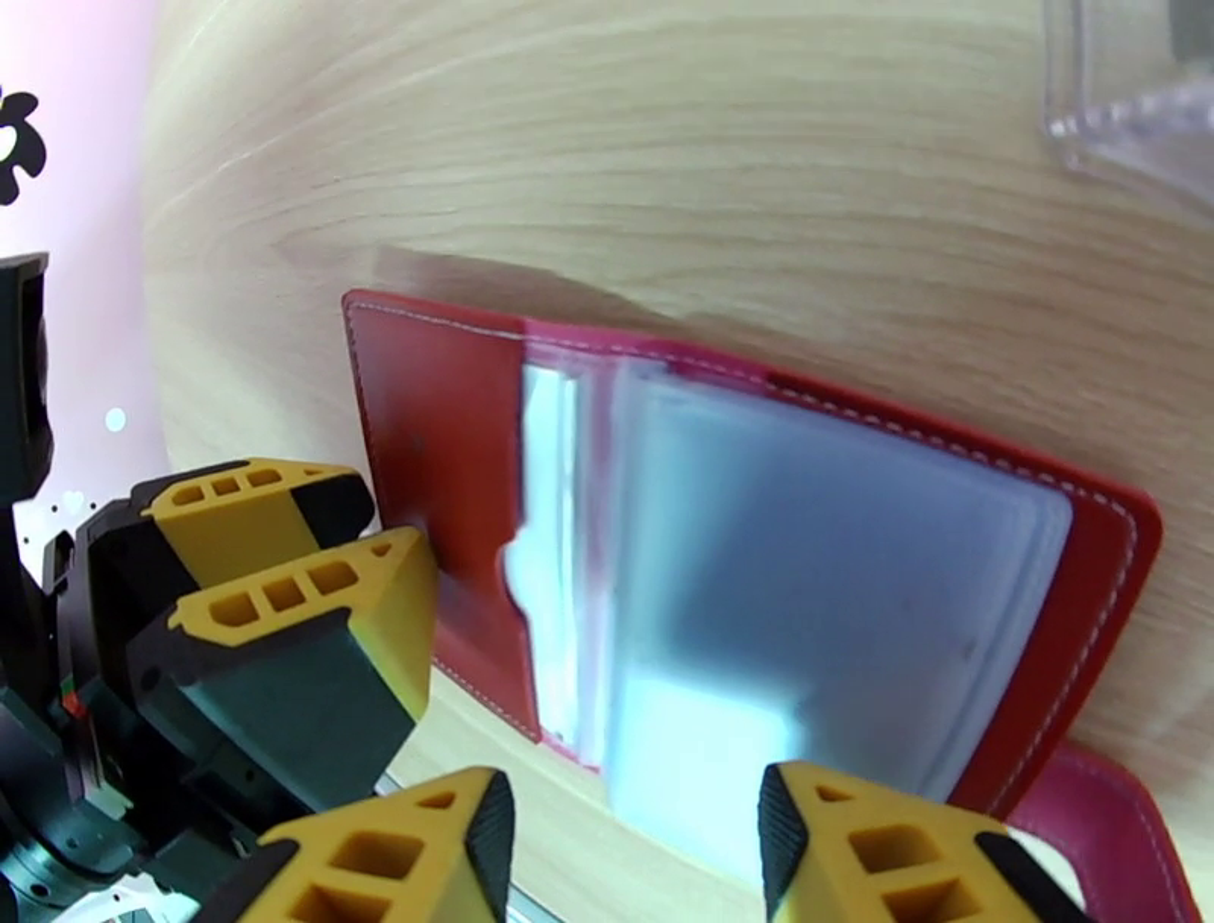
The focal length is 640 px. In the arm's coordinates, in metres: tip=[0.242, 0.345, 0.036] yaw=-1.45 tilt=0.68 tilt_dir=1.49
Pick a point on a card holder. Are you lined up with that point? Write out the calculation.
Card holder: at (1009, 556)
Spot straight below the gripper: (711, 727)
Gap right in the picture ≈ 0.040 m
Gap up in the picture ≈ 0.045 m
Picture right, in the arm's axes = (cos(yaw), sin(yaw)) = (cos(-1.45), sin(-1.45)) = (0.121, -0.993)
Picture up, in the arm's axes = (-sin(yaw), cos(yaw)) = (0.993, 0.121)
Move = gap right * picture right + gap up * picture up = 0.040 * (0.121, -0.993) + 0.045 * (0.993, 0.121) = (0.050, -0.034) m
New position = tip + move = (0.242, 0.345) + (0.050, -0.034) = (0.292, 0.311) m
Distance to move = sqrt(0.050^2 + (-0.034)^2) = 0.060 m
Lined up (within 0.02 m)? 0.060 >= 0.02, so no
